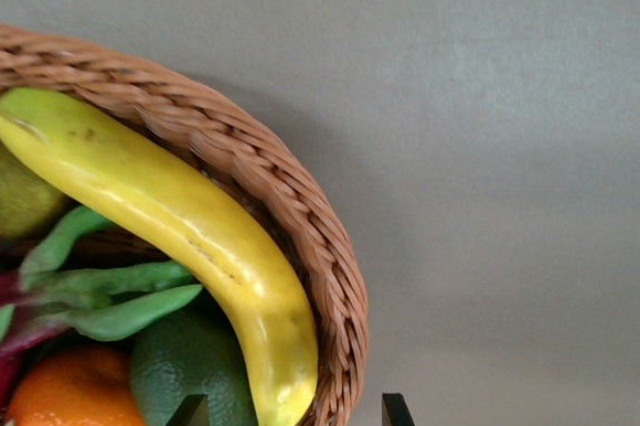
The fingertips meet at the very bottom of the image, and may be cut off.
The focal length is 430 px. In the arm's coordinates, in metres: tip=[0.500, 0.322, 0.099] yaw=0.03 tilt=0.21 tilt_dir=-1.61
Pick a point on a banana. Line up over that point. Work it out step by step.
Banana: pixel (188, 238)
Going straight down, the gripper lands at: (299, 362)
Error right in the image ≈ -0.046 m
Error up in the image ≈ 0.057 m
Image right, in the arm's axes = (cos(yaw), sin(yaw)) = (cos(0.03), sin(0.03)) = (1.000, 0.030)
Image up, in the arm's axes = (-sin(yaw), cos(yaw)) = (-0.030, 1.000)
Move = error right * image right + error up * image up = -0.046 * (1.000, 0.030) + 0.057 * (-0.030, 1.000) = (-0.048, 0.056) m
Target = tip + move = (0.500, 0.322) + (-0.048, 0.056) = (0.452, 0.378) m
Distance to move = sqrt((-0.048)^2 + 0.056^2) = 0.074 m
Already lined up (within 0.02 m)? 0.074 >= 0.02, so no
